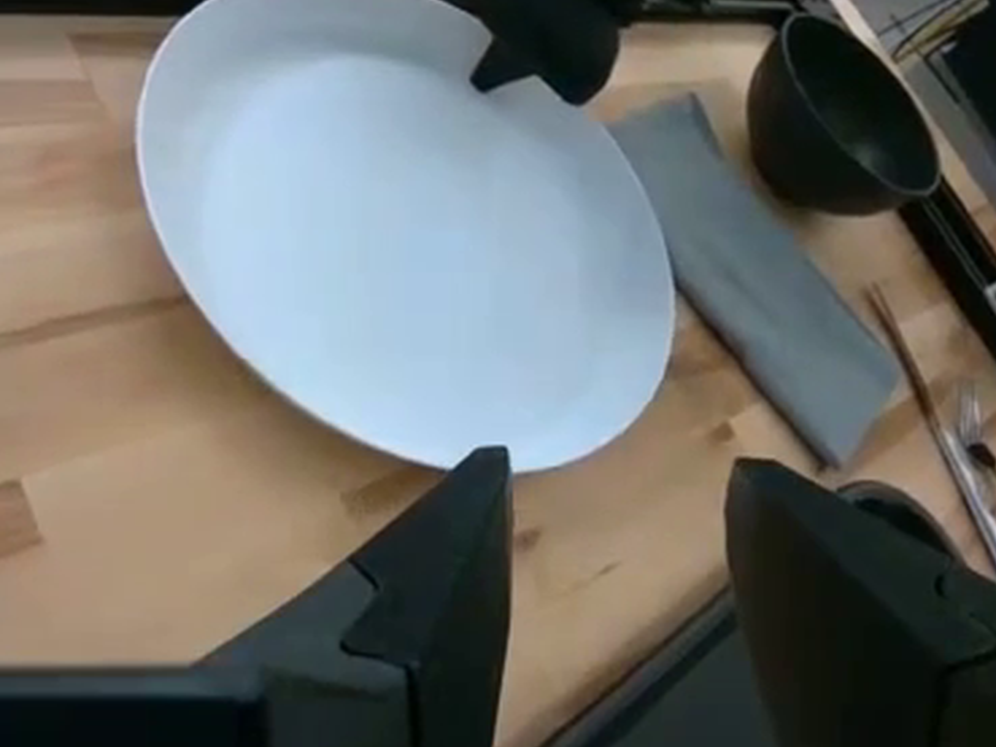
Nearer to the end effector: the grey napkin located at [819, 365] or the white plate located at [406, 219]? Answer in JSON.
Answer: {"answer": "white plate"}
